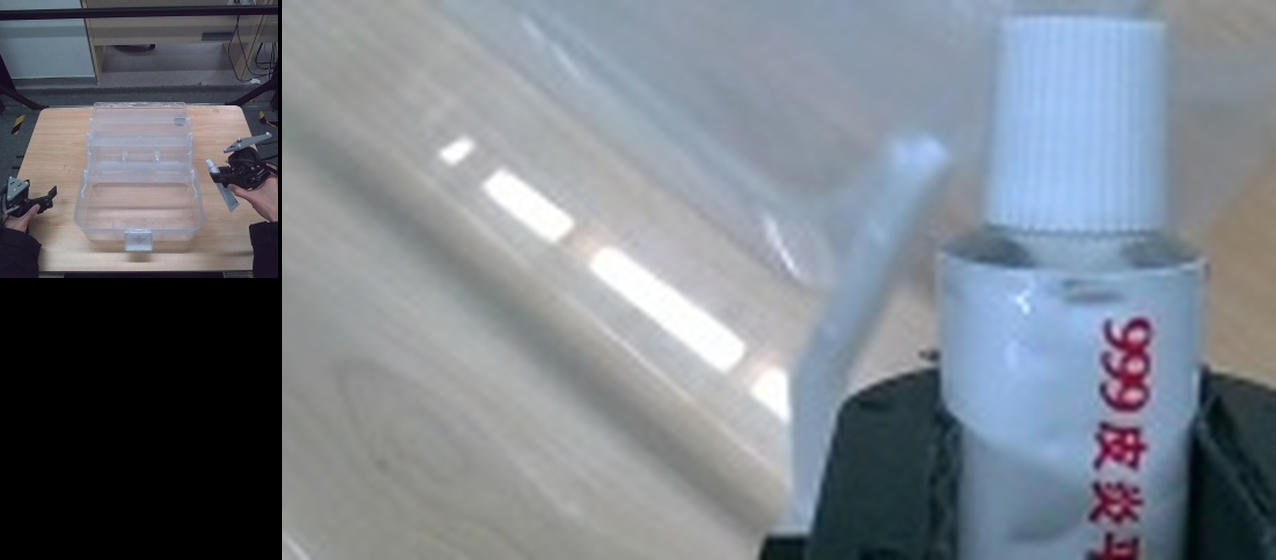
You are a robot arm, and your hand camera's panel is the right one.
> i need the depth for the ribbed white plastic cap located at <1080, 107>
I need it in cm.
Close to 9.3 cm.
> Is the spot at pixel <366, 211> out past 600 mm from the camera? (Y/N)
N
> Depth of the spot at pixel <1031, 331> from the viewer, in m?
The spot at pixel <1031, 331> sits about 0.089 m away.
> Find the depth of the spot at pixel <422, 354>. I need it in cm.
Depth: 31.4 cm.
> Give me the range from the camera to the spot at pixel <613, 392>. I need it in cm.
30.1 cm, roughly.
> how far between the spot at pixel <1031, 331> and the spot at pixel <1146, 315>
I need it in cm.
0.9 cm or so.
